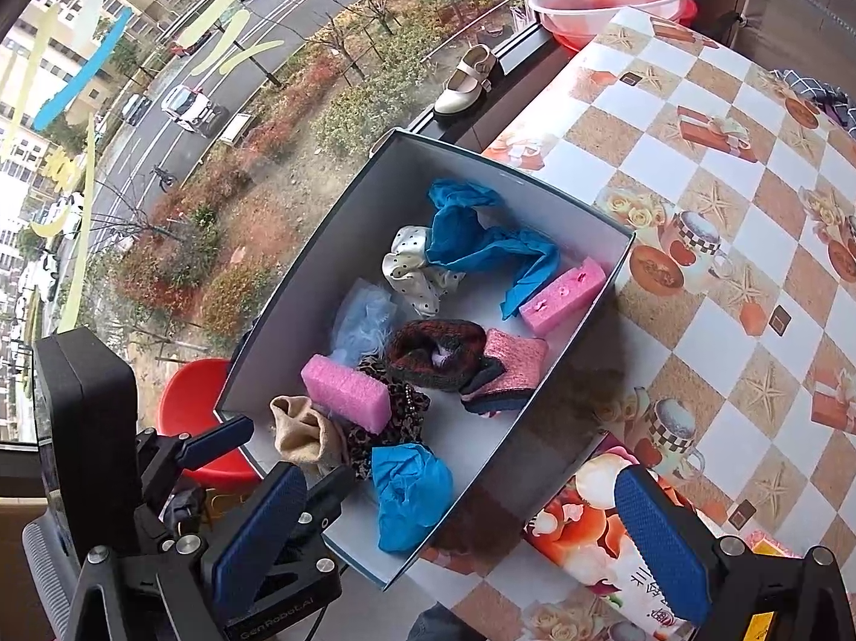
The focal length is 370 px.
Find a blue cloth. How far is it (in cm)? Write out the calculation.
Pixel: (462, 246)
Opposite edges: (435, 206), (540, 286)
Apparent size = sqrt((540 - 435)**2 + (286 - 206)**2) = 132 px
Real size ~ 10.1 cm
Distance = focal length * real size / apparent size = 370 * 10.1 / 132 = 28.3 cm
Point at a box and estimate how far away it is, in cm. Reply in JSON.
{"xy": [385, 197], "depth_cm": 30.2}
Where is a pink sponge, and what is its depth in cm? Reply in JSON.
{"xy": [362, 399], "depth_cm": 25.3}
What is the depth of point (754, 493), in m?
0.23
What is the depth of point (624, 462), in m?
0.22
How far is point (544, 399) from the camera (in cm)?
29.9
